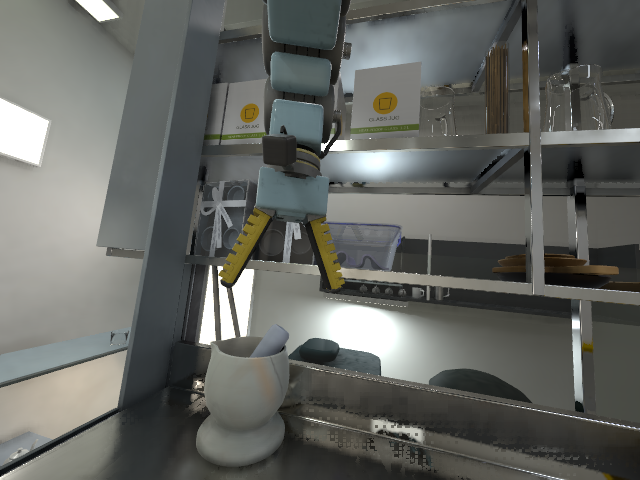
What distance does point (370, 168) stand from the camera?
67.0 cm

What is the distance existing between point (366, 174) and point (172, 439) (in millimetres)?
717

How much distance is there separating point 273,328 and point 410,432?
312 mm

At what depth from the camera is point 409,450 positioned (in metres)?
0.420

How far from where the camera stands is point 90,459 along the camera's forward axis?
34.6 centimetres

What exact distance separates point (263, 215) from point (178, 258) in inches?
16.26

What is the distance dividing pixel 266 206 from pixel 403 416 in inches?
17.97

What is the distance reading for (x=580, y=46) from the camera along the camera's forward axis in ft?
2.047

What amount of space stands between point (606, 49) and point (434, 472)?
1053 millimetres

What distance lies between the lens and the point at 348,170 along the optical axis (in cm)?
69.6

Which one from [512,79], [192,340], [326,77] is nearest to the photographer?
[326,77]

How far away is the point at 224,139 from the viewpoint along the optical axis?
0.642 metres

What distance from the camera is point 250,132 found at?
0.625 metres

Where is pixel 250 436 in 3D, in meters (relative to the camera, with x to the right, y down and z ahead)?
(-0.109, 0.309, 0.381)

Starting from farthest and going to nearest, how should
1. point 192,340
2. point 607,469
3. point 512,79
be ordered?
1. point 512,79
2. point 192,340
3. point 607,469

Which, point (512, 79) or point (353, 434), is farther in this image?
point (512, 79)

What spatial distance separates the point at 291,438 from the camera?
42.4 centimetres

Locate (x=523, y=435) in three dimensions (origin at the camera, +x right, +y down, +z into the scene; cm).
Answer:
(33.8, 32.5, 40.2)

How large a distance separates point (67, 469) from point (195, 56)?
2.630ft

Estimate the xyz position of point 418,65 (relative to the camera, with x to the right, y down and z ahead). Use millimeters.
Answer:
(222, -394, 546)

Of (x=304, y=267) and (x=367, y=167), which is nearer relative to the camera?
(x=304, y=267)

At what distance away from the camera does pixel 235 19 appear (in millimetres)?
1082

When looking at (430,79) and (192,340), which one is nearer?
(192,340)
